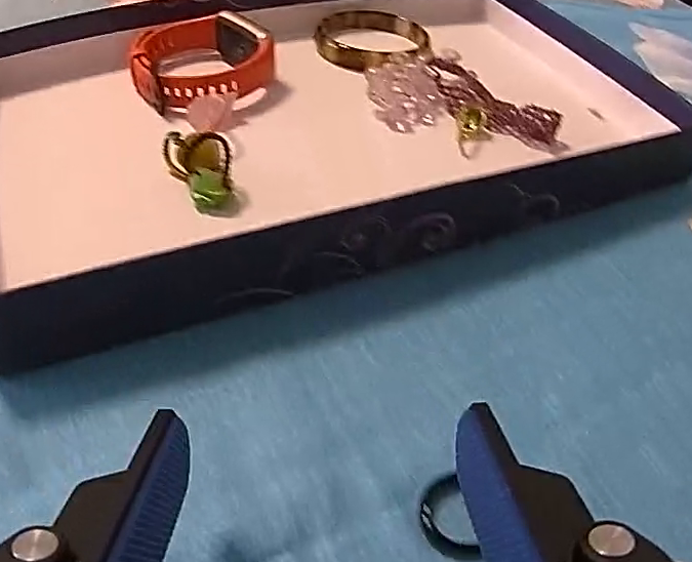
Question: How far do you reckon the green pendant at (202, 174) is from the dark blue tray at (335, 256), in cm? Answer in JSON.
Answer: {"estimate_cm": 6.3}

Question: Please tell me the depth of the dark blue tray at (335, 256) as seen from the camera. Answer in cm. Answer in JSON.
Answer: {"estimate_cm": 18.9}

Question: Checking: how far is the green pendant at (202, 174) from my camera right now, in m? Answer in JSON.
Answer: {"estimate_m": 0.217}

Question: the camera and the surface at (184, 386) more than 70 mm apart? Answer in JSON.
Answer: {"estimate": true}

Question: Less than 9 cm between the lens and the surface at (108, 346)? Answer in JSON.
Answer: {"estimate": false}

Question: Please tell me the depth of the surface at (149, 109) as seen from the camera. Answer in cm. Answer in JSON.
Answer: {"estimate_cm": 26.4}

